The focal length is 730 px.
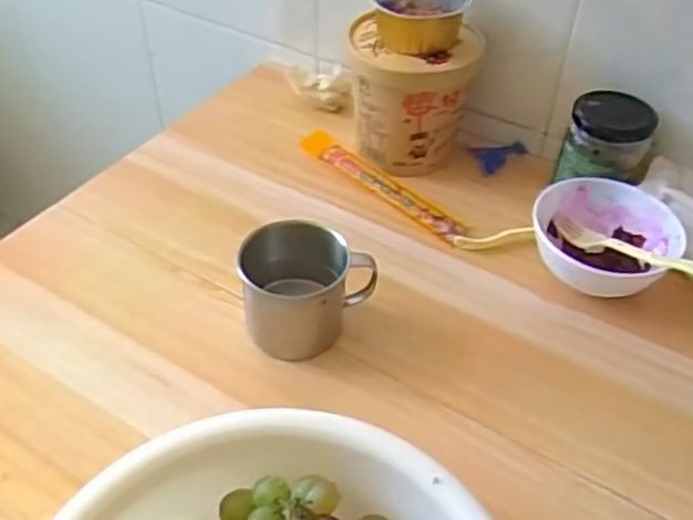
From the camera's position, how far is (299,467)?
38.9 centimetres

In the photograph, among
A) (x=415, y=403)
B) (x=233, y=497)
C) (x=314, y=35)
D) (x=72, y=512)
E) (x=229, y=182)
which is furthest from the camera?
(x=314, y=35)

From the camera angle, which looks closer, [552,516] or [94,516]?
[94,516]

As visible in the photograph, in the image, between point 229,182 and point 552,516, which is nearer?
point 552,516

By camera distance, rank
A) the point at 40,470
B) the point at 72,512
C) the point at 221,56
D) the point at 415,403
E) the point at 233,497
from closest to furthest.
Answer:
the point at 72,512, the point at 233,497, the point at 40,470, the point at 415,403, the point at 221,56

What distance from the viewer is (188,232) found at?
59.7 cm

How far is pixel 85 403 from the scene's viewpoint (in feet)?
1.55

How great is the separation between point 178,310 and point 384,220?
188 mm

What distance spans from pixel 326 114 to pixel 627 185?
0.30 meters

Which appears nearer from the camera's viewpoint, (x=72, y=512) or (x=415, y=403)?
(x=72, y=512)

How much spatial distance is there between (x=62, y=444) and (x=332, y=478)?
17.9 centimetres

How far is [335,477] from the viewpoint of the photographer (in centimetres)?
38.9

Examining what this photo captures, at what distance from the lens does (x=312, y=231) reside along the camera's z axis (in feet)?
1.60

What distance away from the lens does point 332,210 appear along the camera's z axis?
2.034 feet

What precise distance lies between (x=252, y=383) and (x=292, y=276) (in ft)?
0.25

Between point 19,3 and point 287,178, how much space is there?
25.97 inches

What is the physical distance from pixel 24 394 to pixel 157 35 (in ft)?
1.83

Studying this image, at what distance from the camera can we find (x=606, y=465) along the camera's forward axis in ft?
1.47

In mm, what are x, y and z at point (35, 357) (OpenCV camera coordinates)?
(-212, 67, 498)

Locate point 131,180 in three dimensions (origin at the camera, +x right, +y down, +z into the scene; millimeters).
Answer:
(-188, -69, 635)

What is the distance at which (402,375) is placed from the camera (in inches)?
19.73

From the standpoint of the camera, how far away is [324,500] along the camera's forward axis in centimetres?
36.1

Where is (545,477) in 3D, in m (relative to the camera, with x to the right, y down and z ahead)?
(0.121, 0.133, 0.444)
